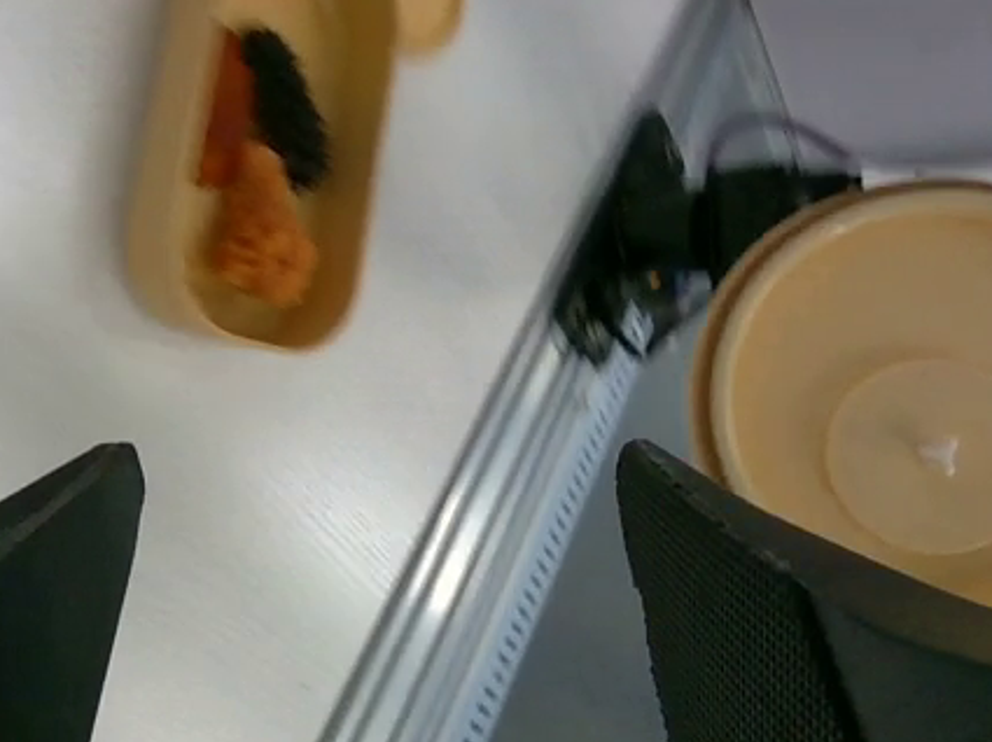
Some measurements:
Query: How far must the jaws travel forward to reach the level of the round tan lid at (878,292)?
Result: around 8.7 centimeters
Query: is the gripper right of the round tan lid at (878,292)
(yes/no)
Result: no
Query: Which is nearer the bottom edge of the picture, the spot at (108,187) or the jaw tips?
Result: the jaw tips
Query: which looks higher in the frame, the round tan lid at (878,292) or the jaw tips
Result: the round tan lid at (878,292)
